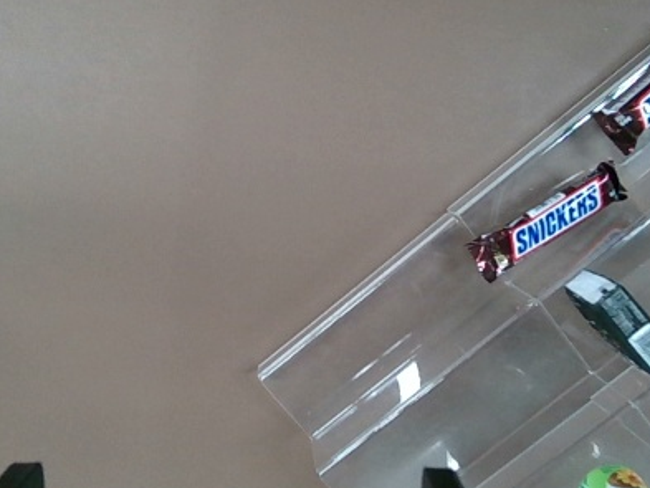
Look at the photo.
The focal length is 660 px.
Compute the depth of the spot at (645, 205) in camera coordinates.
589 mm
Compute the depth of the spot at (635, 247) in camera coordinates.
610 mm
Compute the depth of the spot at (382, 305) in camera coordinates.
607 mm
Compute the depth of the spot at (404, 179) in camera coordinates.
601 mm
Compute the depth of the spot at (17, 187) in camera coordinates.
587 mm
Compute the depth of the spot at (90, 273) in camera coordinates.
598 mm
